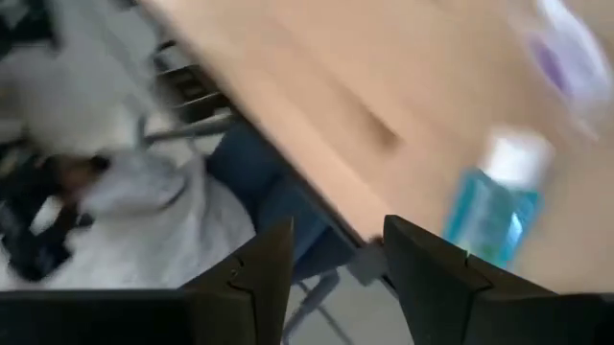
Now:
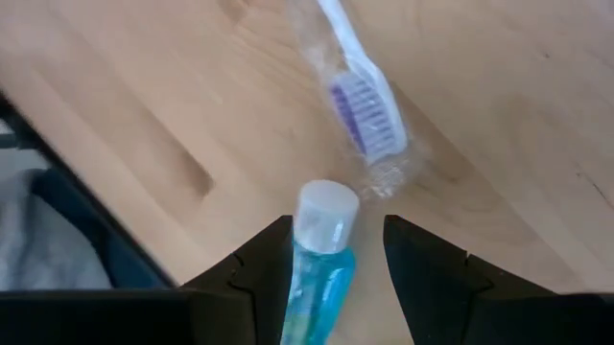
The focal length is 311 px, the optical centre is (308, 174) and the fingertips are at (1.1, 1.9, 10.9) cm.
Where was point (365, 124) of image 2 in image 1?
[572, 72]
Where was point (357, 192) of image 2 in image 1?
[550, 138]
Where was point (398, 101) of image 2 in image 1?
[605, 50]
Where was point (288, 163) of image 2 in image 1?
[477, 116]
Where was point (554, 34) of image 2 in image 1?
out of view
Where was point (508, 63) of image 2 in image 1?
out of view
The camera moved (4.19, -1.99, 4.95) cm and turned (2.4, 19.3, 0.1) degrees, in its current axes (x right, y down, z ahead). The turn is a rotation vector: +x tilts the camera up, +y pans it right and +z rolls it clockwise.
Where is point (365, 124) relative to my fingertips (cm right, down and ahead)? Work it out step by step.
Match in image 1: (572, 72)
Lens distortion: small
Without the rotation = (572, 72) rotated by (-2.4, -19.3, -0.1) degrees = (426, 103)
Shift in x = 426 - 365 = 61 px
Pixels from centre = 426 - 308 = 118 px
Depth = (focal length * move right - pixels from centre * move ahead) / shift = (311 * 4.19 - 118 * 4.95) / 61 = (1303.09 - 584.1) / 61 = 718.99 / 61 = 11.8 cm
Right of the camera = (x - centre x) * depth / focal length = (365 - 308) * 11.8 / 311 = 2.2 cm
Down from the camera = (y - centre y) * depth / focal length = (124 - 174) * 11.8 / 311 = -1.9 cm
From the fingertips = (right, down, depth) - fingertips = (2.2, -1.9, 11.8) - (1.1, 1.9, 10.9) = (1.1, -3.8, 0.9) cm
Between the fingers? no
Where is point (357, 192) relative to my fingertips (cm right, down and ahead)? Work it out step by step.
Match in image 1: (550, 138)
Lens distortion: small
Without the rotation = (550, 138) rotated by (-2.4, -19.3, -0.1) degrees = (412, 156)
Shift in x = 412 - 357 = 55 px
Pixels from centre = 412 - 308 = 104 px
Depth = (focal length * move right - pixels from centre * move ahead) / shift = (311 * 4.19 - 104 * 4.95) / 55 = (1303.09 - 514.8) / 55 = 788.29 / 55 = 14.3 cm
Right of the camera = (x - centre x) * depth / focal length = (357 - 308) * 14.3 / 311 = 2.3 cm
Down from the camera = (y - centre y) * depth / focal length = (192 - 174) * 14.3 / 311 = 0.8 cm
From the fingertips = (right, down, depth) - fingertips = (2.3, 0.8, 14.3) - (1.1, 1.9, 10.9) = (1.2, -1.1, 3.4) cm
Between the fingers? no
